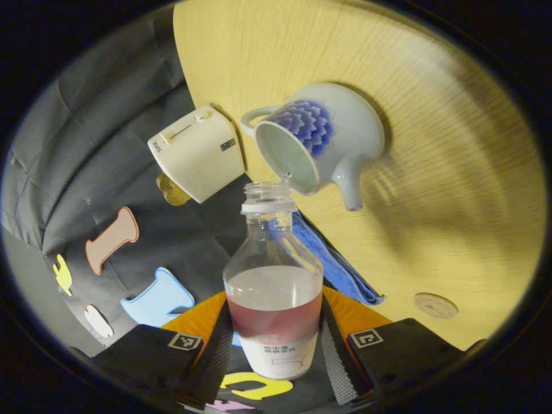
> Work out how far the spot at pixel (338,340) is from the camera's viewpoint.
68mm
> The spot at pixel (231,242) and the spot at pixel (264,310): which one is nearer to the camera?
the spot at pixel (264,310)
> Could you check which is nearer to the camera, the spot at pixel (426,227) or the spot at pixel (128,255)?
the spot at pixel (426,227)
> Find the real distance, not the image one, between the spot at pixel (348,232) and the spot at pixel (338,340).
233mm
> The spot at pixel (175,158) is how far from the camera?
289mm
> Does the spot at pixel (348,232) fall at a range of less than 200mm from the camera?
no
